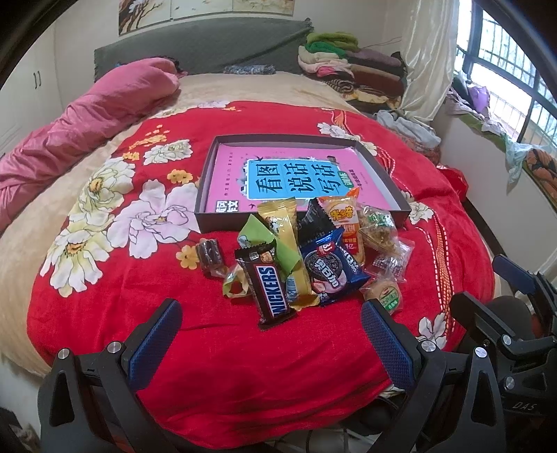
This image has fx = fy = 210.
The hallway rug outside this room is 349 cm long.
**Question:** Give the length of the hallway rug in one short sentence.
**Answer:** The hallway rug is 349 cm long.

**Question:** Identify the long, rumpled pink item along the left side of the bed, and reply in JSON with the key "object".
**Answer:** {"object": "pink cloth"}

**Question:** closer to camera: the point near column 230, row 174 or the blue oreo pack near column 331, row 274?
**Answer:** the blue oreo pack

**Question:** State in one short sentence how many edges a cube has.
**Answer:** A cube has 12 edges.

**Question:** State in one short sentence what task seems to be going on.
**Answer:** The gripper seems to be about to pick up the packets, perhaps to put them in the box.

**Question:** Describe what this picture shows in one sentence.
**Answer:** A shallow dark-rimmed box and a group of colorful packets lie on a bed with a red floral cover, with black gripper parts visible at the bottom of the view.

